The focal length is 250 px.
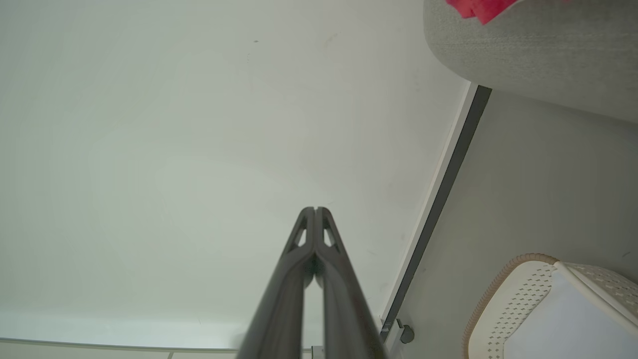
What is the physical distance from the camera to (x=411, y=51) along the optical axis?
1.811 feet

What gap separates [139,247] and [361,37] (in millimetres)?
903

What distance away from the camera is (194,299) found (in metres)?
0.940

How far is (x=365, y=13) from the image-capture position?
1.677 feet

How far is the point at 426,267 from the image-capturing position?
0.853 metres

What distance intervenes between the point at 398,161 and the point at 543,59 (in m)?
0.514

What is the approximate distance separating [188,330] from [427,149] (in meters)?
1.177

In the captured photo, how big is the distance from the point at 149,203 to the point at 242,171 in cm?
30.5

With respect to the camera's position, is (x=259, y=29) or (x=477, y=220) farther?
(x=477, y=220)

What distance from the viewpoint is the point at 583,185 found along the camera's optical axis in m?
0.397

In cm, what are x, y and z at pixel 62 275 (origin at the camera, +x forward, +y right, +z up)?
(84.0, -92.6, -28.2)

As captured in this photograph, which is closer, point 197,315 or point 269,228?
point 269,228

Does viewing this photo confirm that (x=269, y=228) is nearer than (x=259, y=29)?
No

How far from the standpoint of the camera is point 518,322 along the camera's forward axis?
0.436 m

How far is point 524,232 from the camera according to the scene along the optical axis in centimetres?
50.7

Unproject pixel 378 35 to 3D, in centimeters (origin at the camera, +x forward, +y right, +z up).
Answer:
(53.3, 13.7, 36.4)

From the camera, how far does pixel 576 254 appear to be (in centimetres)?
40.2

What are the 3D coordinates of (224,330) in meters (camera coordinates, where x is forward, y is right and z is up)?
(1.047, -0.404, -0.575)

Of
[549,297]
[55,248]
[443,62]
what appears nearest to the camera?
[443,62]

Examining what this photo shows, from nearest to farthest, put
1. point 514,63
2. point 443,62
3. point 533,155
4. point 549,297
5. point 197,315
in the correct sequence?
point 514,63 → point 443,62 → point 549,297 → point 533,155 → point 197,315

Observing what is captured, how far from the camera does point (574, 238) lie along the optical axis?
407 millimetres

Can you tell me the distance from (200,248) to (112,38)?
0.602 meters

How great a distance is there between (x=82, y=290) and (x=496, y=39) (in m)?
1.346
